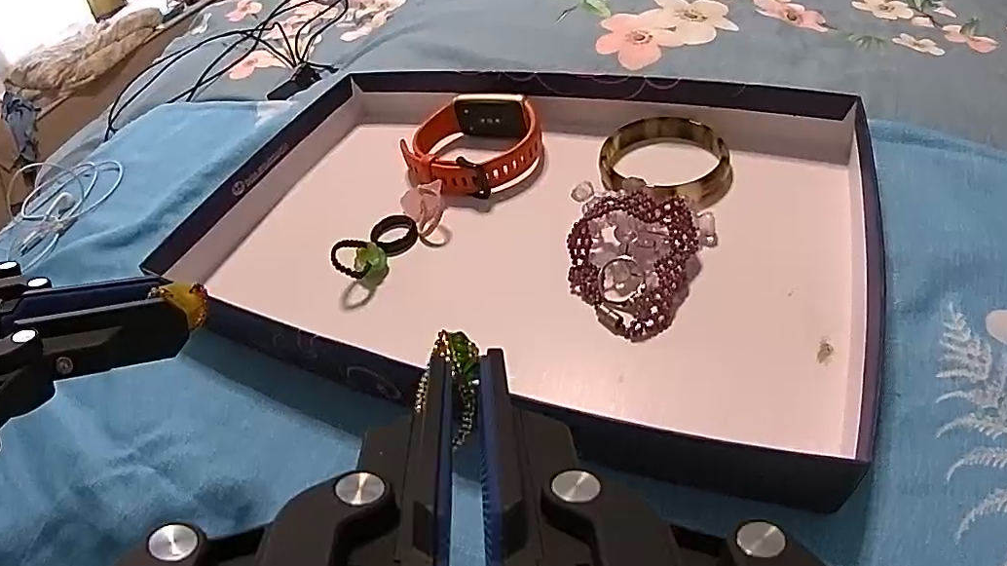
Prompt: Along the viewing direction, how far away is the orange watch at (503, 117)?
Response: 31.0 centimeters

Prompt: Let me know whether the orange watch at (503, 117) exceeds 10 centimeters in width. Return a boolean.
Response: False

